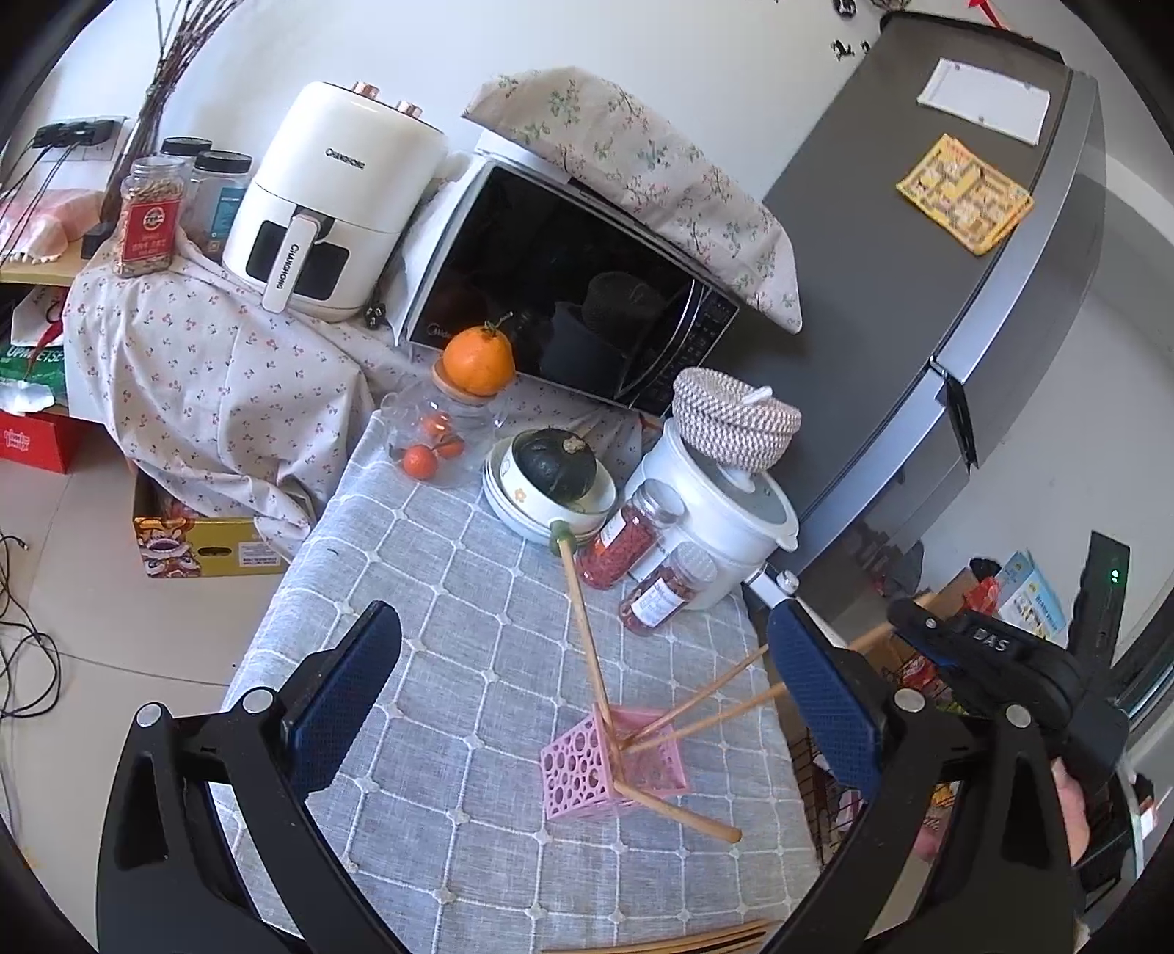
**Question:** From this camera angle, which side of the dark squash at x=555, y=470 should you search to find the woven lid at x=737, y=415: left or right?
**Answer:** right

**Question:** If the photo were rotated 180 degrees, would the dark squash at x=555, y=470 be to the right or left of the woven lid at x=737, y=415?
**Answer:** right

